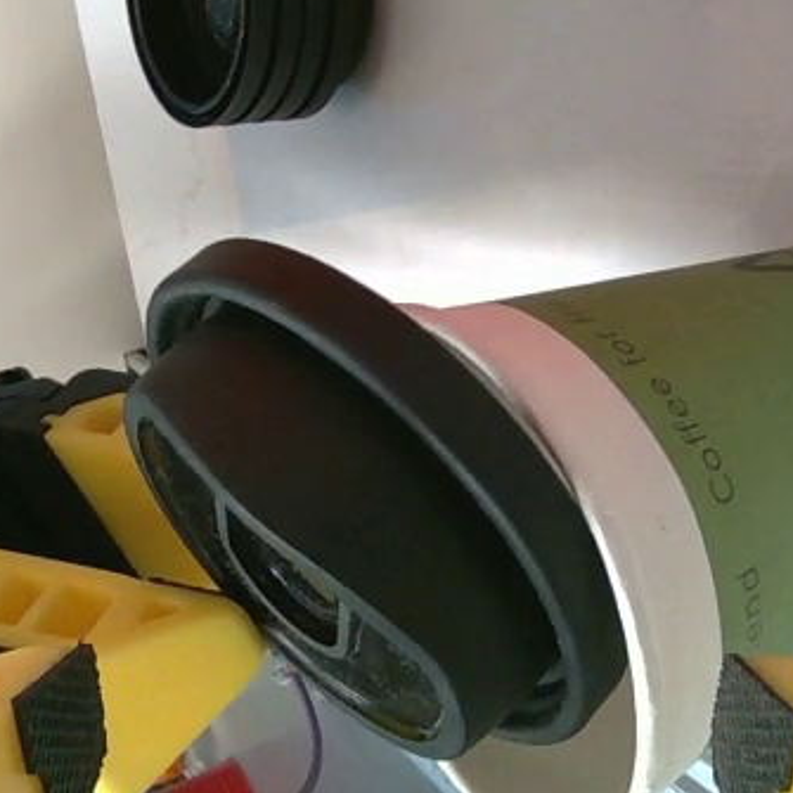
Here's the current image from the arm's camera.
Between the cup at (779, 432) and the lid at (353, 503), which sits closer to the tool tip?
lid

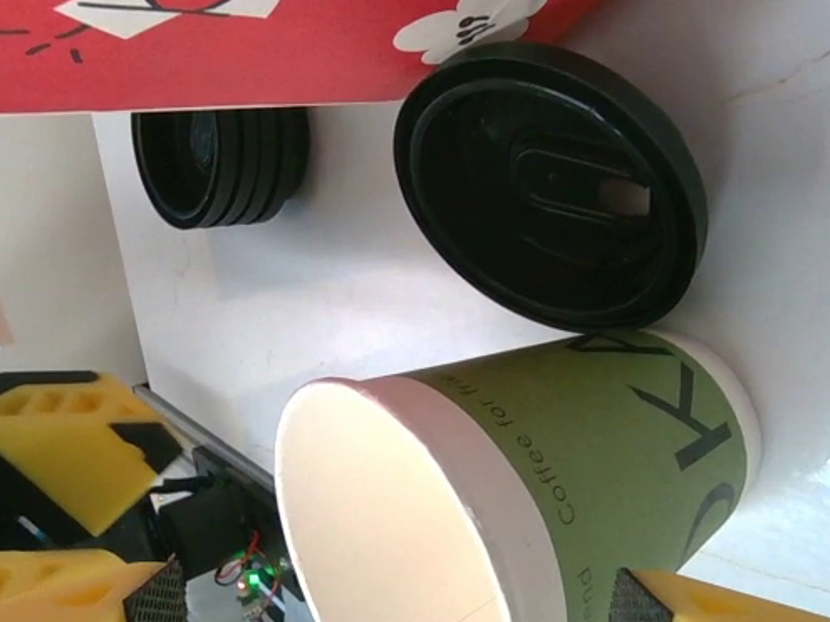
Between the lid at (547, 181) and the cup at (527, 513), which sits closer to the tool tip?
cup

